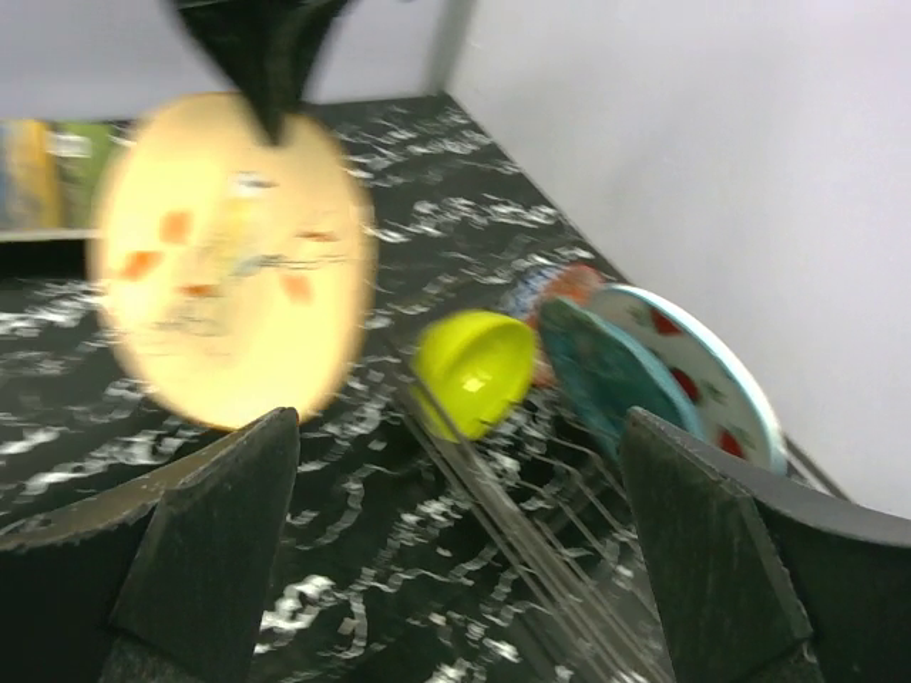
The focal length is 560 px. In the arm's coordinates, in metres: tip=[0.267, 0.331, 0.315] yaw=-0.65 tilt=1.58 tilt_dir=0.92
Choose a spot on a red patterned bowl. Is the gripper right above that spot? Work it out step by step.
Red patterned bowl: at (562, 285)
Spot straight below the gripper: (320, 657)
Error right in the image ~ 0.149 m
Error up in the image ~ 0.272 m
Image right, in the arm's axes = (cos(yaw), sin(yaw)) = (cos(-0.65), sin(-0.65)) = (0.796, -0.605)
Image up, in the arm's axes = (-sin(yaw), cos(yaw)) = (0.605, 0.796)
Move = error right * image right + error up * image up = 0.149 * (0.796, -0.605) + 0.272 * (0.605, 0.796) = (0.283, 0.126) m
New position = tip + move = (0.267, 0.331) + (0.283, 0.126) = (0.550, 0.457) m
Distance to move = sqrt(0.283**2 + 0.126**2) = 0.310 m
Lined up (within 0.02 m)? 0.310 >= 0.02, so no
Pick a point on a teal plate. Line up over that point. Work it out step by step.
Teal plate: at (605, 370)
Spot straight below the gripper: (320, 657)
Error right in the image ~ 0.186 m
Error up in the image ~ 0.199 m
Image right, in the arm's axes = (cos(yaw), sin(yaw)) = (cos(-0.65), sin(-0.65)) = (0.796, -0.605)
Image up, in the arm's axes = (-sin(yaw), cos(yaw)) = (0.605, 0.796)
Move = error right * image right + error up * image up = 0.186 * (0.796, -0.605) + 0.199 * (0.605, 0.796) = (0.268, 0.046) m
New position = tip + move = (0.267, 0.331) + (0.268, 0.046) = (0.535, 0.377) m
Distance to move = sqrt(0.268**2 + 0.046**2) = 0.272 m
Lined up to begin with (within 0.02 m)? 0.272 >= 0.02, so no
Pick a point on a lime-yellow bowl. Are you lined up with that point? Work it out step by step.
Lime-yellow bowl: at (477, 370)
Spot straight below the gripper: (320, 657)
Error right in the image ~ 0.091 m
Error up in the image ~ 0.210 m
Image right, in the arm's axes = (cos(yaw), sin(yaw)) = (cos(-0.65), sin(-0.65)) = (0.796, -0.605)
Image up, in the arm's axes = (-sin(yaw), cos(yaw)) = (0.605, 0.796)
Move = error right * image right + error up * image up = 0.091 * (0.796, -0.605) + 0.210 * (0.605, 0.796) = (0.199, 0.112) m
New position = tip + move = (0.267, 0.331) + (0.199, 0.112) = (0.466, 0.443) m
Distance to move = sqrt(0.199**2 + 0.112**2) = 0.228 m
Lined up (within 0.02 m)? 0.228 >= 0.02, so no
